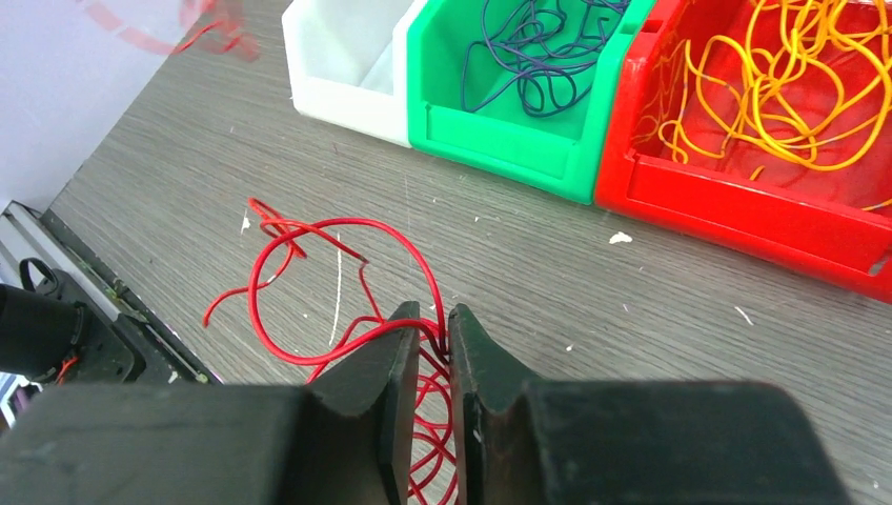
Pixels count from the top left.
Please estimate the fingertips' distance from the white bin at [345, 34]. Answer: 281mm
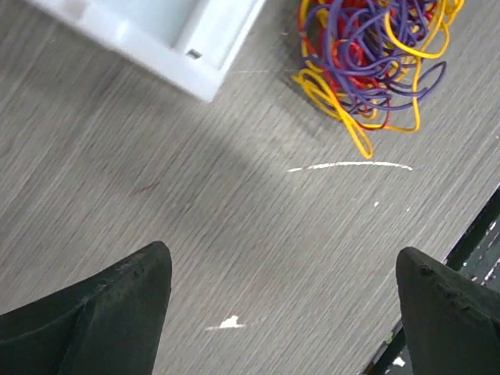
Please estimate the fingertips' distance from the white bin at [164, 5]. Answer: 139mm
